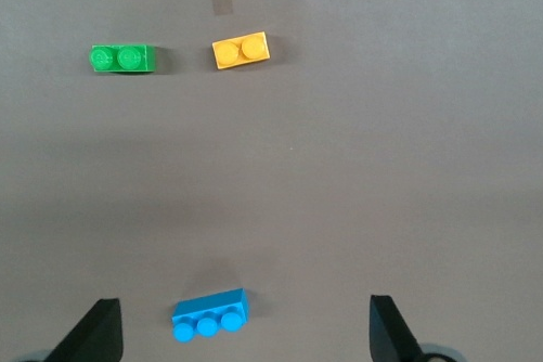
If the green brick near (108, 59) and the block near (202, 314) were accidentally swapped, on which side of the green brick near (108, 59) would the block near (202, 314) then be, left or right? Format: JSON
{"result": "left"}

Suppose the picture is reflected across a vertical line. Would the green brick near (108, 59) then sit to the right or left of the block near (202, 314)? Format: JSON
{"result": "right"}

